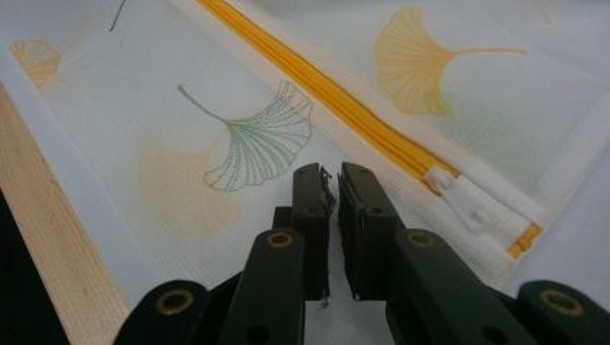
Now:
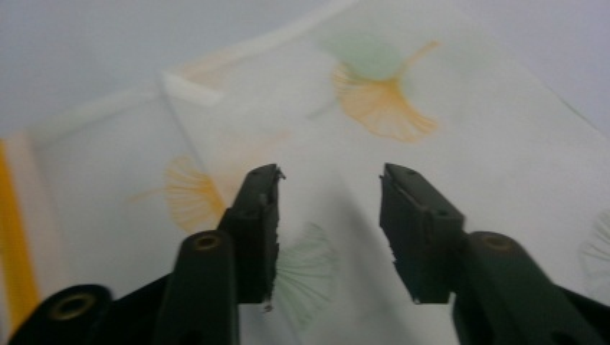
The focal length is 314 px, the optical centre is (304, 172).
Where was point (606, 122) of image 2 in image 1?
out of view
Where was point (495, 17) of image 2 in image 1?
out of view
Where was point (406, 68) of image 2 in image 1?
out of view
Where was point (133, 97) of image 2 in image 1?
out of view
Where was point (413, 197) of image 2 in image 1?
on the gripper
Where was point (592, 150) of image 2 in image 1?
out of view
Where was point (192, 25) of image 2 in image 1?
out of view
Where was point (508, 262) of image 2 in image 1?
on the gripper
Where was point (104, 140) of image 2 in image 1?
out of view
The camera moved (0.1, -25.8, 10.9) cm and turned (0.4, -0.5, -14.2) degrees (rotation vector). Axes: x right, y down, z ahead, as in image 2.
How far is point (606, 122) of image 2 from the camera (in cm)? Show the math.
Match in image 1: out of view, so can't triangulate
Depth: about 14.8 cm
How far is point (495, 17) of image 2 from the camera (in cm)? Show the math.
Match in image 1: out of view, so can't triangulate
Depth: about 17.7 cm
